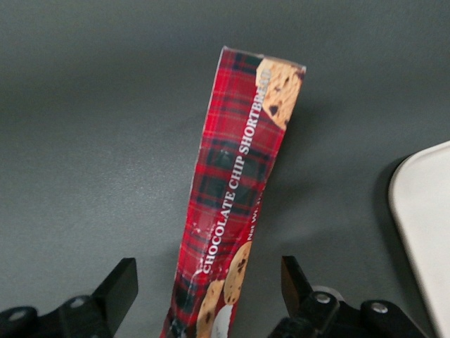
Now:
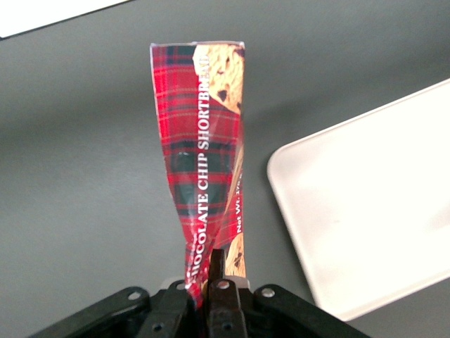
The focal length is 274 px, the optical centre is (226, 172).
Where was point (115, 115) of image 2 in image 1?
[127, 91]
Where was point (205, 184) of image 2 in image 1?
moved
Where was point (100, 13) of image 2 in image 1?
out of view
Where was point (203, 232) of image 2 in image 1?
moved
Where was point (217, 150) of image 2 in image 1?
moved
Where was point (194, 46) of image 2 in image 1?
moved
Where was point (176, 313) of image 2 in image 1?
on the gripper
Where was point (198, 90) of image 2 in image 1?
moved
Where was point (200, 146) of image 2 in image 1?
moved
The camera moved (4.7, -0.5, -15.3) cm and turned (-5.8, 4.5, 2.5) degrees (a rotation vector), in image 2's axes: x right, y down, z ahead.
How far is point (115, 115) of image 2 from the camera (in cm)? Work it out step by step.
Match in image 1: (127, 91)
Lens distortion: small
With the camera's turn undone = (127, 91) rotated by (5.8, -4.5, -2.5) degrees = (93, 62)
Shift in y = 62 - 115 = -53 px
Pixels from centre = 62 - 172 = -110 px
Depth = (focal length * move down - pixels from centre * move ahead) / shift = (274 * (-0.5) - (-110) * (-15.3)) / (-53) = (-137 - 1683) / (-53) = -1820 / (-53) = 34.3 cm
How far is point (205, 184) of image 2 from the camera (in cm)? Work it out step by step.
Match in image 1: it moved, so can't triangulate
Depth by eye ~ 10.5 cm
